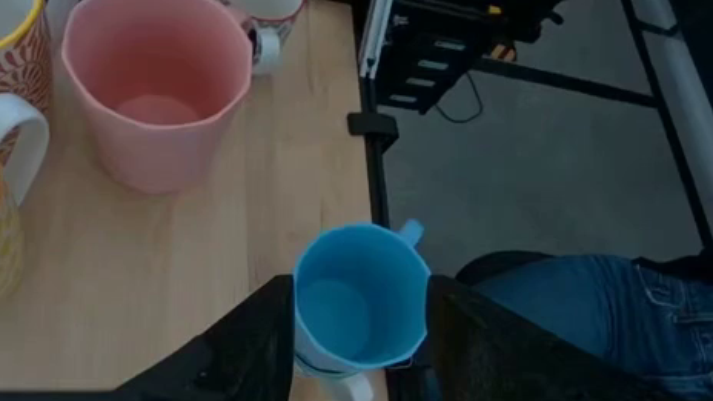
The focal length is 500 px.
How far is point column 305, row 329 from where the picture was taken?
282 millimeters
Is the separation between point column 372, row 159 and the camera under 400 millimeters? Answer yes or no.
no
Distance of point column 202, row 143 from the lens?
256 millimeters
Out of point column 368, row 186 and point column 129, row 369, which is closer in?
point column 129, row 369
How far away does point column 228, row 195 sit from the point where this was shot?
332 millimeters
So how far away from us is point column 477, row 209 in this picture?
1667 millimeters
